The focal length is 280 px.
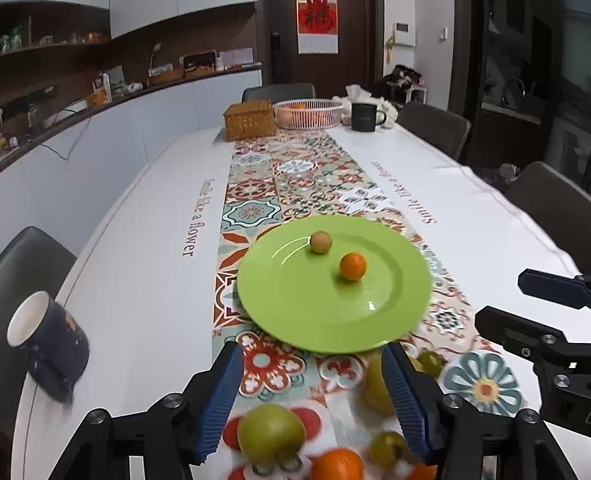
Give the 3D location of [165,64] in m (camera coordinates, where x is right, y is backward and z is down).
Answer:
(-0.982, -1.645, -1.353)

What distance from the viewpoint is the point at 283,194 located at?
0.507 metres

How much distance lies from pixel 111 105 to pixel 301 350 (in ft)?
5.578

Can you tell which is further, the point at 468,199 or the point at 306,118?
the point at 306,118

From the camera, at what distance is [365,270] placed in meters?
0.303

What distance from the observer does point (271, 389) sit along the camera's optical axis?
0.713 ft

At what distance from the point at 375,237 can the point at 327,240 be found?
0.067 m

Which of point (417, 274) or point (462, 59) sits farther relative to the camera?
point (462, 59)

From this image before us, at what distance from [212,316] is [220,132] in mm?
867

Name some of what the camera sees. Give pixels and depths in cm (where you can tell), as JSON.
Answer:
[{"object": "brownish kiwi", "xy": [320, 241], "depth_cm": 34.2}, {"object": "white basket", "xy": [309, 113], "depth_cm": 86.8}, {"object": "green apple", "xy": [270, 432], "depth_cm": 14.8}, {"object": "green plate", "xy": [307, 311], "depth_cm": 27.9}, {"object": "wicker box", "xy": [250, 119], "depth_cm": 81.7}, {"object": "yellow pear", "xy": [377, 384]}]

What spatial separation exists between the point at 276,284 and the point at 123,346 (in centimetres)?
19.5

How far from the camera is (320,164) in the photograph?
621mm

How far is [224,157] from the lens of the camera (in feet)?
2.357

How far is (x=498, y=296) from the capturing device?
0.914 ft

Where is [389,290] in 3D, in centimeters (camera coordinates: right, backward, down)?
(10.4, -29.4, 5.5)

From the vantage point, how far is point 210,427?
2.81 inches

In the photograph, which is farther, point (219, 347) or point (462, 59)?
point (462, 59)

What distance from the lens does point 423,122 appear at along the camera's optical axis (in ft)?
2.723
